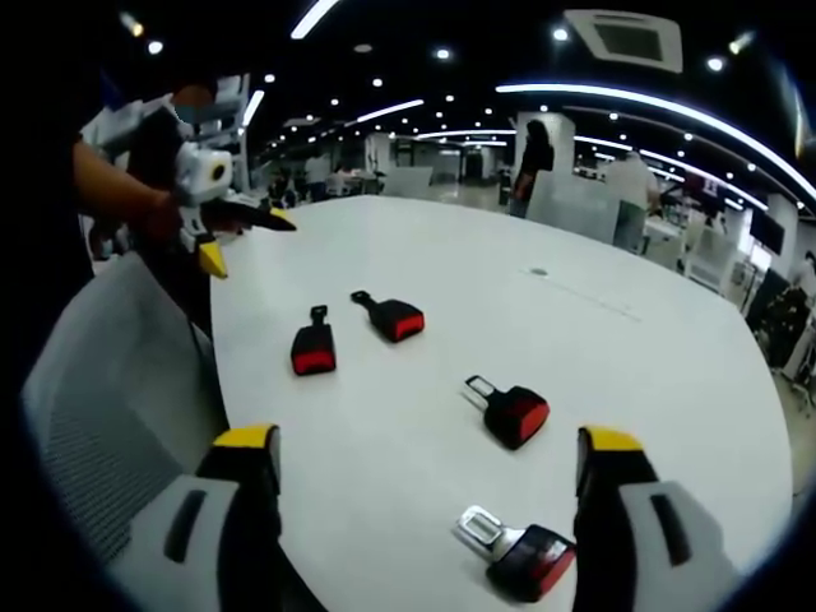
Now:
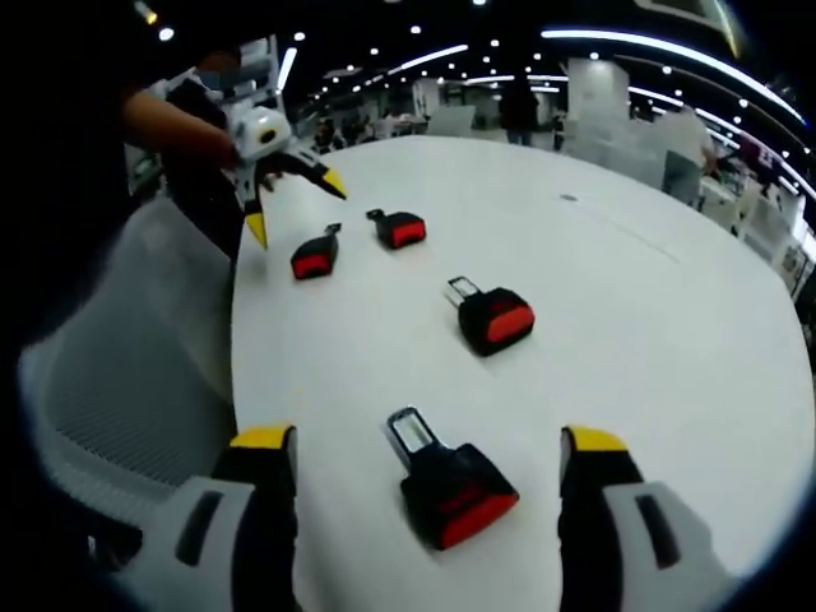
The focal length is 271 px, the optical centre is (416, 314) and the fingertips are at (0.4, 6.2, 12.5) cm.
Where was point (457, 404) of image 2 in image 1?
[503, 494]
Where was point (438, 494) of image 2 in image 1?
[524, 566]
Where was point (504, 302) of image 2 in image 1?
[525, 401]
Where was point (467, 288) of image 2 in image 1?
[484, 387]
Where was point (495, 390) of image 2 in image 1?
[530, 478]
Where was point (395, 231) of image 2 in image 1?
[397, 324]
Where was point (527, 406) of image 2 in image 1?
[557, 483]
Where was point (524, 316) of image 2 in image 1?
[544, 411]
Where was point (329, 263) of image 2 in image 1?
[333, 359]
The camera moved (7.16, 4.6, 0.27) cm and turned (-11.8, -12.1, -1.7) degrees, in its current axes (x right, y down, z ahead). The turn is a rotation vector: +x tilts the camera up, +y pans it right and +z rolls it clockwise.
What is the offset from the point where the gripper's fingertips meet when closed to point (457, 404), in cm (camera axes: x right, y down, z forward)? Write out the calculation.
In image 1: (503, 494)
Lens distortion: too large to triangulate
Depth ~ 17.1 cm
Right of the camera ~ 2.7 cm
Down from the camera ~ 6.0 cm
Offset = (right, down, depth) - fingertips = (2.7, 6.0, 17.1) - (0.4, 6.2, 12.5) = (2.3, -0.2, 4.6) cm
Between the fingers? no
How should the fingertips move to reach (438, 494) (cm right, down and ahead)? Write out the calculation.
In image 1: (524, 566)
Lens distortion: too large to triangulate
Depth ~ 10.7 cm
Right of the camera ~ 1.0 cm
Down from the camera ~ 8.5 cm
Offset = (right, down, depth) - fingertips = (1.0, 8.5, 10.7) - (0.4, 6.2, 12.5) = (0.6, 2.3, -1.8) cm
Between the fingers? no
